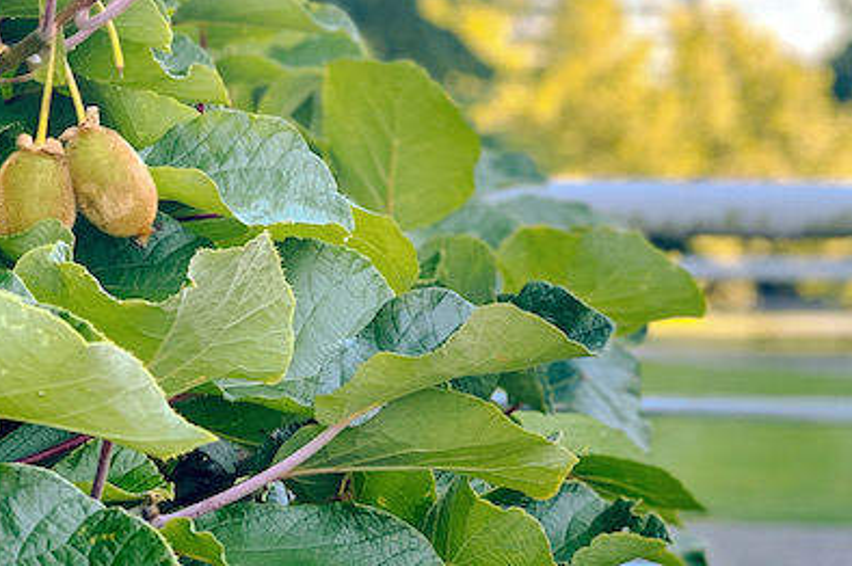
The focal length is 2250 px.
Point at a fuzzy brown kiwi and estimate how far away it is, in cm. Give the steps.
Position in the image: (111, 180)
Endpoints: (81, 126), (143, 243)
Size in the image = √((143 - 81)² + (243 - 126)²) = 132 px
Physical size ≈ 5.7 cm
Depth = focal length · physical size / size in the image = 2250 · 5.7 / 132 = 97.2 cm
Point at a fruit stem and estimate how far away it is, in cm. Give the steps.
Position in the image: (46, 93)
Endpoints: (40, 143), (55, 42)
Size in the image = √((55 - 40)² + (143 - 42)²) = 102 px
Physical size ≈ 4.5 cm
Depth = focal length · physical size / size in the image = 2250 · 4.5 / 102 = 99.3 cm
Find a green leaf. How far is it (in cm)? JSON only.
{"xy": [40, 368], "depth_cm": 81.2}
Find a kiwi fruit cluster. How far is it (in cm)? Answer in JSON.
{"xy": [37, 184], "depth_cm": 96.5}
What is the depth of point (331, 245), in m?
1.039
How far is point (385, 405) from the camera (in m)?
0.972
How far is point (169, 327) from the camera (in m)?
0.890
